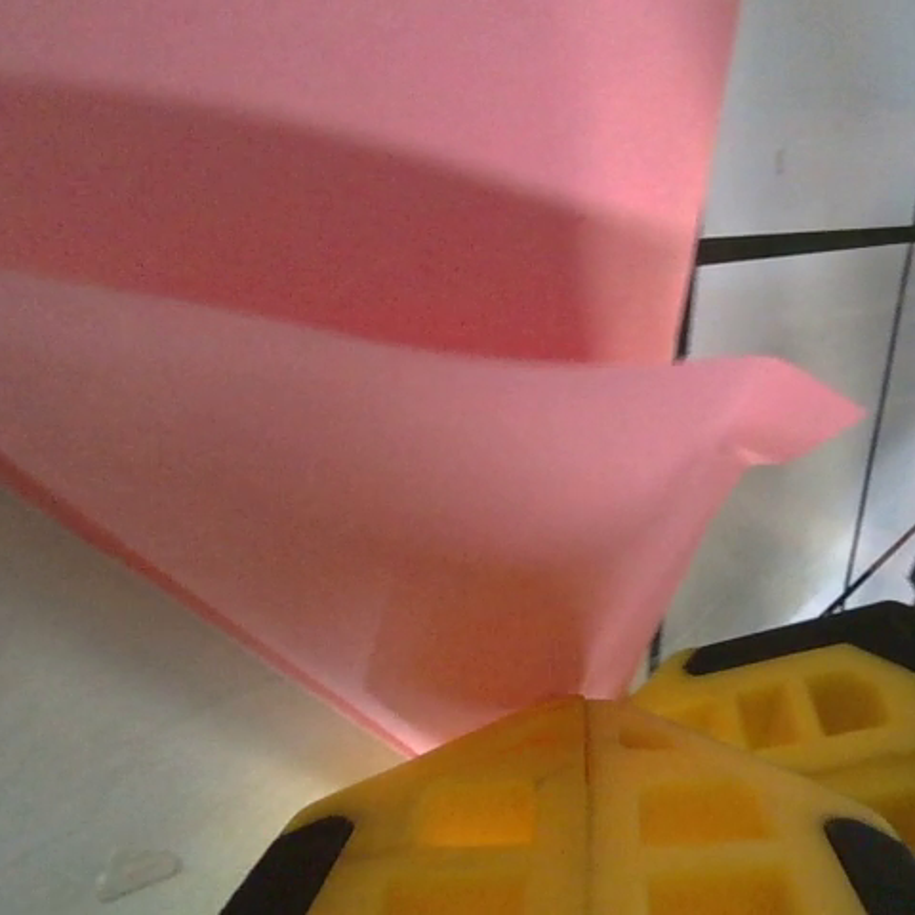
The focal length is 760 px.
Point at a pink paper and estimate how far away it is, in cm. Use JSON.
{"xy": [183, 439], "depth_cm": 6.1}
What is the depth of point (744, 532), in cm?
15.1
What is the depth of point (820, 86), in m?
0.13
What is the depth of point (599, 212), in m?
0.09
